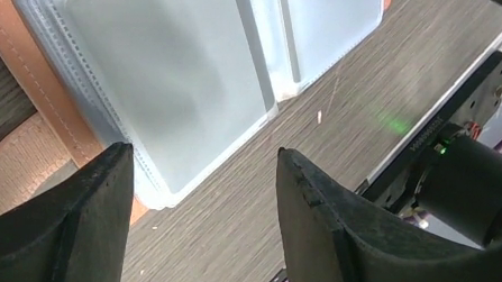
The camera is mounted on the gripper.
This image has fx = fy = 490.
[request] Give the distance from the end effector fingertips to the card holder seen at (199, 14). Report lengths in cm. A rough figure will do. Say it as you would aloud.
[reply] Four centimetres.
